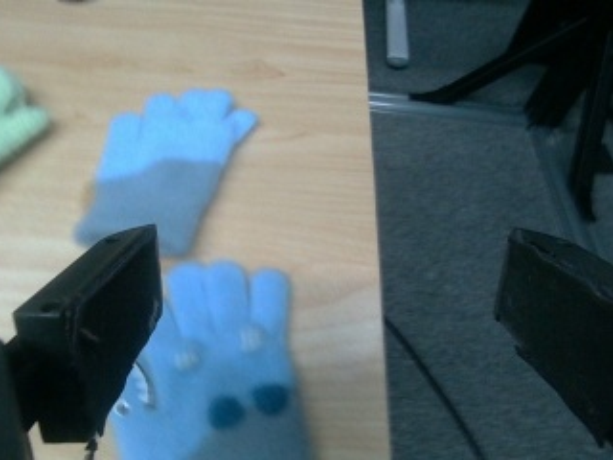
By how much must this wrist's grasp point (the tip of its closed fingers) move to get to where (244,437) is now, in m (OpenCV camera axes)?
(-0.027, 0.071, 0.041)

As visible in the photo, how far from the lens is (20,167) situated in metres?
0.23

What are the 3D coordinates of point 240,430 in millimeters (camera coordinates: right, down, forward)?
(-25, 75, 155)

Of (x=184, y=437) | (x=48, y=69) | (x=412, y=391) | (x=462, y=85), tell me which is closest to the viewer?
(x=184, y=437)

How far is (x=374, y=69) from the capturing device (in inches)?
51.74

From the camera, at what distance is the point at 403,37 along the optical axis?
137.8 centimetres

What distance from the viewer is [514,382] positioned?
80.8cm

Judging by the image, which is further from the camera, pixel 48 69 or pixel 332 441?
pixel 48 69

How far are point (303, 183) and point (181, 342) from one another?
4.52 inches

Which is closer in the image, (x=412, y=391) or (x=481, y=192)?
(x=412, y=391)

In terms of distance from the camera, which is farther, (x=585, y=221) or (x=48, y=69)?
(x=585, y=221)

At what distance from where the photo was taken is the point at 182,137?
0.24 meters

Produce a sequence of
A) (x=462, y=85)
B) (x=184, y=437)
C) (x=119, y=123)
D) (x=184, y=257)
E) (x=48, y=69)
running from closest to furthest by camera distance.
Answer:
(x=184, y=437)
(x=184, y=257)
(x=119, y=123)
(x=48, y=69)
(x=462, y=85)

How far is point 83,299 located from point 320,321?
0.15 metres

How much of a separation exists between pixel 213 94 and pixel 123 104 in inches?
2.47

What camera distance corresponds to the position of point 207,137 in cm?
24.5

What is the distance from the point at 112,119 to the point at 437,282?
2.593 ft

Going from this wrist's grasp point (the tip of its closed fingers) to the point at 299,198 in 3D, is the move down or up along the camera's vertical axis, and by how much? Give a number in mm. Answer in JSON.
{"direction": "up", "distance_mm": 24}

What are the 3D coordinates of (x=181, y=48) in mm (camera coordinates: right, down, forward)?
(-97, -139, 315)

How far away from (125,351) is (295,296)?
0.13 metres

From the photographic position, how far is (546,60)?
1.15 metres

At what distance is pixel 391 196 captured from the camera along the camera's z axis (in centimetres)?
103.9

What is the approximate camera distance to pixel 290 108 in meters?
0.28

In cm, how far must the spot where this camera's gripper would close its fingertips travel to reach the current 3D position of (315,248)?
10.7

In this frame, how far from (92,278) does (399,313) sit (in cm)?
84.9

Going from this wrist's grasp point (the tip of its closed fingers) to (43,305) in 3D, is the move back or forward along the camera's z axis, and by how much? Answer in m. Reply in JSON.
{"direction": "back", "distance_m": 0.055}

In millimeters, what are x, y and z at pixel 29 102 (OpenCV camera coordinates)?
(-185, -85, 268)
